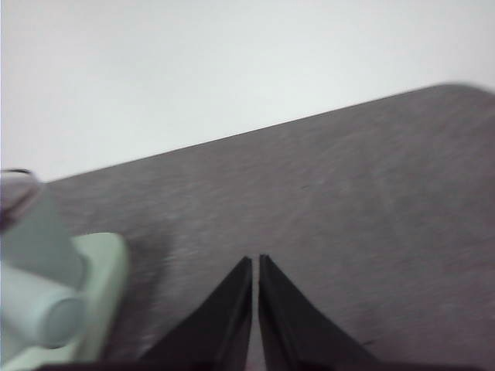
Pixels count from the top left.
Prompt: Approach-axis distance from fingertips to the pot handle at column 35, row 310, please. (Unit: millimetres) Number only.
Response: 40

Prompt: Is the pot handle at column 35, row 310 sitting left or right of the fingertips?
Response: left

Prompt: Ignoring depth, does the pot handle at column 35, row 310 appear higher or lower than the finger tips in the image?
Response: lower

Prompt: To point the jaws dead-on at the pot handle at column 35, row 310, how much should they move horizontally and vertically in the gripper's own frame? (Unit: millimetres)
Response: left by 113, down by 53

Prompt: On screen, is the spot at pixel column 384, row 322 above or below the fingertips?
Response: below

